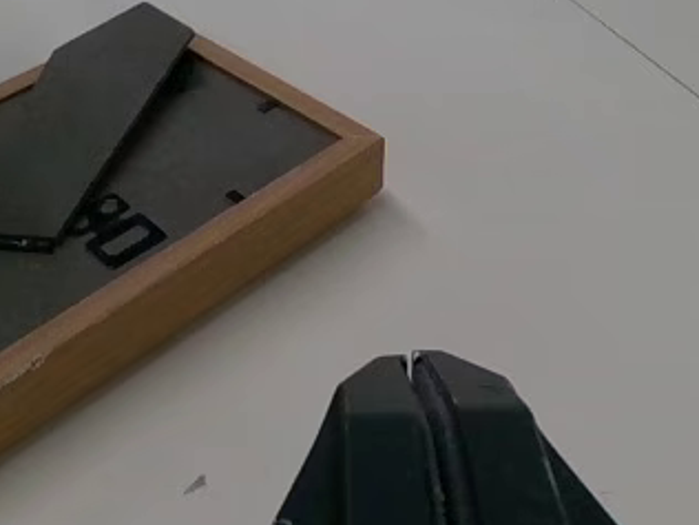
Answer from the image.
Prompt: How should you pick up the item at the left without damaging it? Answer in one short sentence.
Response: Grip it gently by its solid outer edge rather than by the thin flap on its back.

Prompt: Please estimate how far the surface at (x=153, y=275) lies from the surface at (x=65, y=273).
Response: 2.4 cm

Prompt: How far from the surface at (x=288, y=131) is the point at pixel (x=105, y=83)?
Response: 6.6 cm

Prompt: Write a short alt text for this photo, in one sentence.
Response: A closed dark gripper hovers over a pale surface beside a wooden picture frame lying face down.

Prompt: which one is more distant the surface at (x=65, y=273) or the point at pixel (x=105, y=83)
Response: the point at pixel (x=105, y=83)

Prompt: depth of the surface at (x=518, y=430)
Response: 7.4 cm

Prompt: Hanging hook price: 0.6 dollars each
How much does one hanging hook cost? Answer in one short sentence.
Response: One hanging hook costs 0.6 dollars.

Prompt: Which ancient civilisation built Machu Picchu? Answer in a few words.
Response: The Inca

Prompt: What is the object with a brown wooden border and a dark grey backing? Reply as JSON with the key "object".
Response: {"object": "picture frame"}

